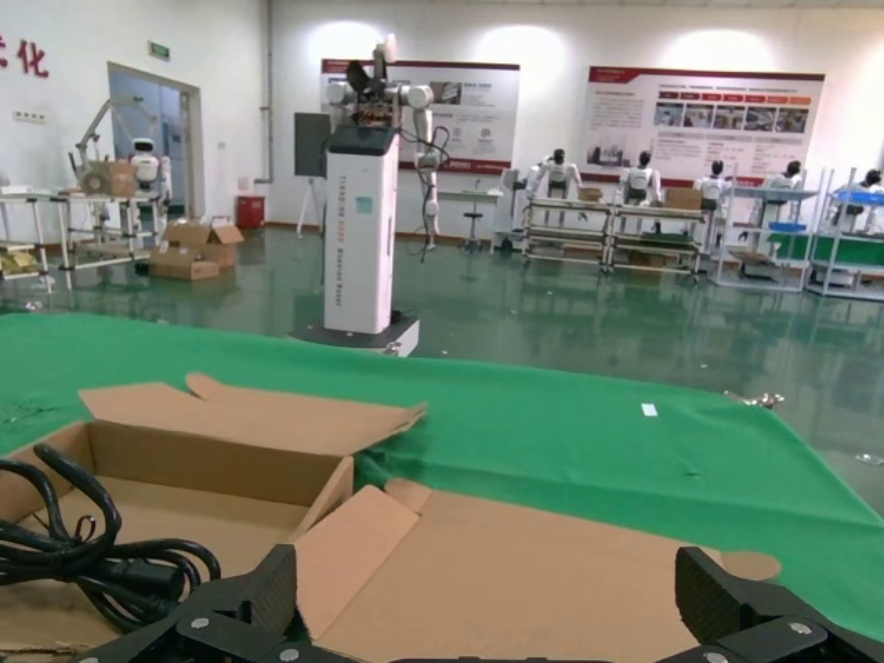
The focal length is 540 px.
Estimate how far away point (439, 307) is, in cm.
433.6
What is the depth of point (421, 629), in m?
0.321
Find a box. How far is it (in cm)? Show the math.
Location: (680, 199)
Edge pixels: (666, 198), (700, 198)
Span in the image = 700 - 666 = 34 px
Actual span ≈ 35.4 cm
Distance = focal length * actual span / span in the image = 540 * 35.4 / 34 = 562.2 cm
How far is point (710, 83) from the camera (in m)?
5.883
